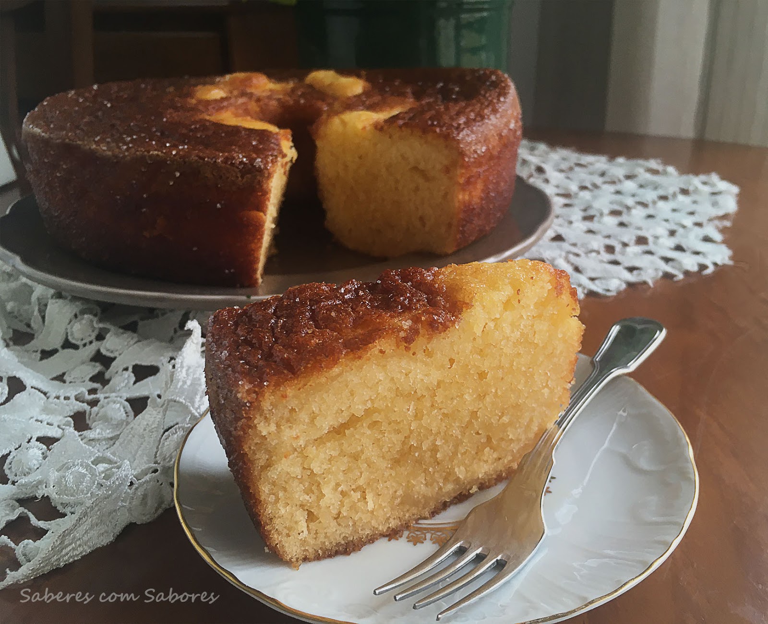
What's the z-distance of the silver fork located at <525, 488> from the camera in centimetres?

28.1 centimeters

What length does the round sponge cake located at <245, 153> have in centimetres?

21.5 centimeters

